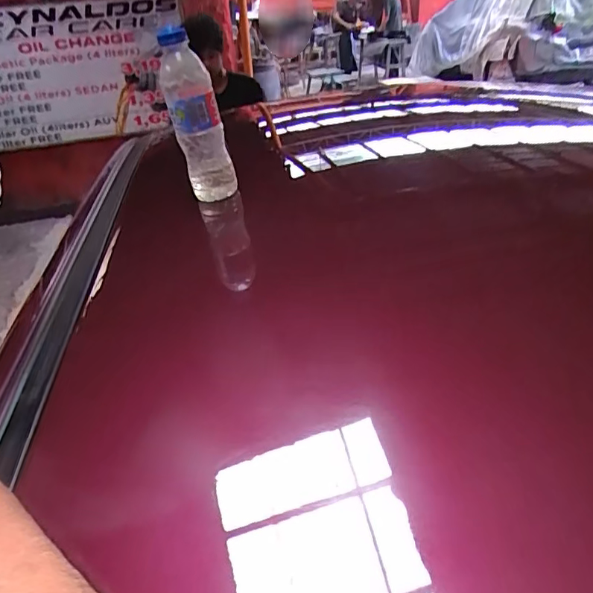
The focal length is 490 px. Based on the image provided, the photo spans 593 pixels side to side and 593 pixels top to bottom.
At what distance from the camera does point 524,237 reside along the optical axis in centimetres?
128.7

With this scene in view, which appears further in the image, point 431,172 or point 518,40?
point 518,40

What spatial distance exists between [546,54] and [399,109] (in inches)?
67.58

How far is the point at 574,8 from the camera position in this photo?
218.4 centimetres

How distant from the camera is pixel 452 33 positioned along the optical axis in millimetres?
2076

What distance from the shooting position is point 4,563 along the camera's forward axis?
224 mm

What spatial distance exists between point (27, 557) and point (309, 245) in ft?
3.691

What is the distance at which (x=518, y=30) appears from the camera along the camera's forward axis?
2170mm

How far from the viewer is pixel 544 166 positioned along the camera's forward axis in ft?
3.712

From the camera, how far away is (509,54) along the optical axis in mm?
2278

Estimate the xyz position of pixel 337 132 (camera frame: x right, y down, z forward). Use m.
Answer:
(0.096, -0.382, 1.142)

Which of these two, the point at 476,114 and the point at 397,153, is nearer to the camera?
the point at 476,114

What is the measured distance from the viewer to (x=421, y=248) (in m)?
1.256

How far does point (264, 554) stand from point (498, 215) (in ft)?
3.201

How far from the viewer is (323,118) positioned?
107.6 centimetres

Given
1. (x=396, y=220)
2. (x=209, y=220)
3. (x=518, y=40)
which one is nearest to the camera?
(x=209, y=220)

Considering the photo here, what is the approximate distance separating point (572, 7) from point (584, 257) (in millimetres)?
1532

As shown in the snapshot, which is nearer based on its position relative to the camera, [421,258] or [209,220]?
[209,220]

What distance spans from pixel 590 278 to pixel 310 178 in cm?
80.7

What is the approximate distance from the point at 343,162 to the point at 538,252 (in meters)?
0.590

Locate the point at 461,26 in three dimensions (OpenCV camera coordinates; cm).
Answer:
(67.3, -110.1, 200.4)

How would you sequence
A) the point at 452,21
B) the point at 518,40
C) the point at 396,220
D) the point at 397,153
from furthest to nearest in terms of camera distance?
the point at 518,40
the point at 452,21
the point at 396,220
the point at 397,153

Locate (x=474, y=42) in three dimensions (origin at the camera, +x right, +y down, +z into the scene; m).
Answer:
(0.787, -1.124, 2.177)
